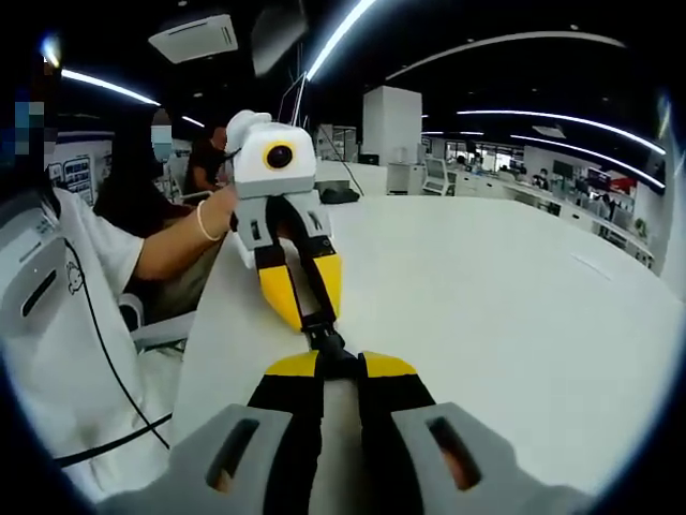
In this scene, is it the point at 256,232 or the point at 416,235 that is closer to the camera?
the point at 256,232

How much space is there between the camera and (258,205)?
0.192 m

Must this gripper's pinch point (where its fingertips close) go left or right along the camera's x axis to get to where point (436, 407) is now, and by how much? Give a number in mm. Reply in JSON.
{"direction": "right", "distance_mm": 20}

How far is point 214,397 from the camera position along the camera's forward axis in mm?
97

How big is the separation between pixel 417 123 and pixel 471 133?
1528mm

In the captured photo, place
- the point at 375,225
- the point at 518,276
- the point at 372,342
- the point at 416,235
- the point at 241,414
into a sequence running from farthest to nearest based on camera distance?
the point at 375,225 → the point at 416,235 → the point at 518,276 → the point at 372,342 → the point at 241,414

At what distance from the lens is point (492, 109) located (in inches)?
135.81

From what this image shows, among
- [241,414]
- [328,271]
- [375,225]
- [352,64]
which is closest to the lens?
[241,414]

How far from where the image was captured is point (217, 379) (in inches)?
4.28

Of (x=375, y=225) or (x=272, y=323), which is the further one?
(x=375, y=225)

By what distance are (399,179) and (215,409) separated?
470.4 centimetres

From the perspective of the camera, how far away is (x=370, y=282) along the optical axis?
0.216 metres

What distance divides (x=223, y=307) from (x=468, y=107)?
6.002 metres

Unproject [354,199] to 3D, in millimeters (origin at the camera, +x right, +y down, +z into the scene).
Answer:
(29, -141, 546)

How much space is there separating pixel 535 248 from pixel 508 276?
0.174 metres

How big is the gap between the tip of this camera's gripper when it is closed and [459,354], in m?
0.069

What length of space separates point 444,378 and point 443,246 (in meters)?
0.222

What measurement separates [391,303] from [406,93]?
5377 mm

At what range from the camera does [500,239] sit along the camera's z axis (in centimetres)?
32.9

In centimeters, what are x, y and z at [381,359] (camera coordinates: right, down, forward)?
(1.9, 5.1, 10.2)

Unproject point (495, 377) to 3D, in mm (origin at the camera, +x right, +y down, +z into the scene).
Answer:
(99, 78, 106)

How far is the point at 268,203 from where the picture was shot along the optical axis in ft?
0.658

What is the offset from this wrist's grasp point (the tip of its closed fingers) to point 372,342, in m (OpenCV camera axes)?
(0.009, 0.004, 0.018)

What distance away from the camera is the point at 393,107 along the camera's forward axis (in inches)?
156.48

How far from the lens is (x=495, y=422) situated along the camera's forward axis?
3.04 inches

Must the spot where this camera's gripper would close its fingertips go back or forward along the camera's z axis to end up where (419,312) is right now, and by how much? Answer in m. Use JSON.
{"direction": "forward", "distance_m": 0.045}

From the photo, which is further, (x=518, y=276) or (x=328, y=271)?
(x=518, y=276)
